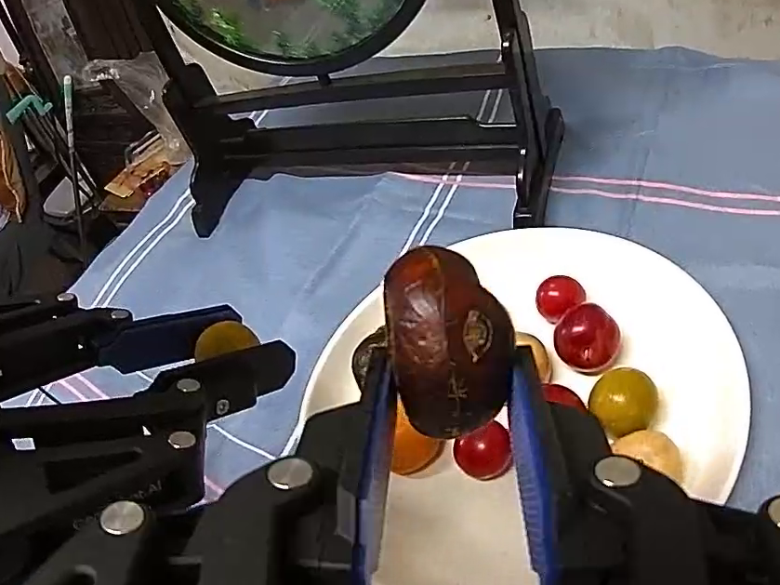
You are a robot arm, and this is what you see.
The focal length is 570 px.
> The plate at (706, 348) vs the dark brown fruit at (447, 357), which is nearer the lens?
The dark brown fruit.
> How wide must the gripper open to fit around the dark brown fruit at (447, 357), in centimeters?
2.6 centimeters.
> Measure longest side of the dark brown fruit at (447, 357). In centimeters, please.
3.9 centimeters.
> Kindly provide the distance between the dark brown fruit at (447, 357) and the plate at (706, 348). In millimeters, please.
240 millimeters.
